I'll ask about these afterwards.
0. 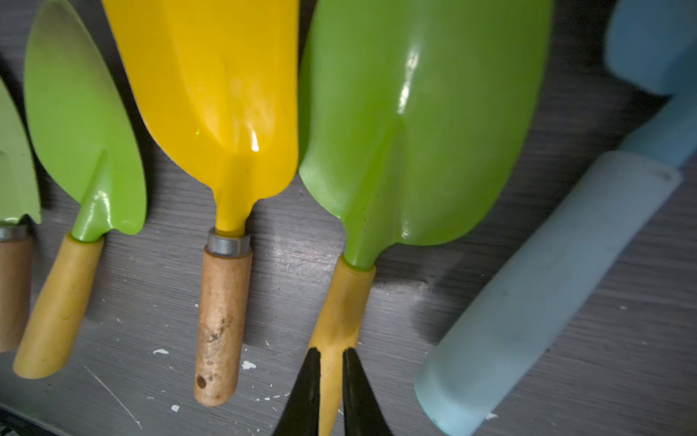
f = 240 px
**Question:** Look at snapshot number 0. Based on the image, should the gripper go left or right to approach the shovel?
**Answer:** Left

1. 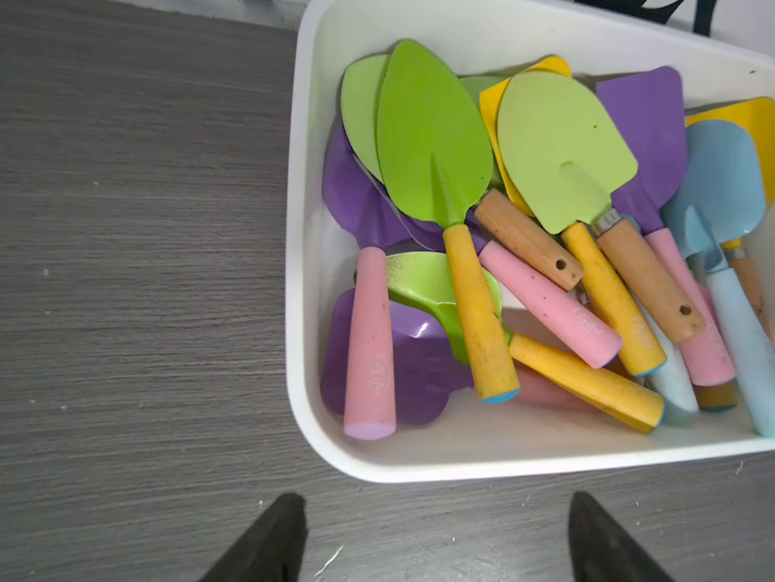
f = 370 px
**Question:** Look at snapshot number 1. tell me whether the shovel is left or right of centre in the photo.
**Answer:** Right

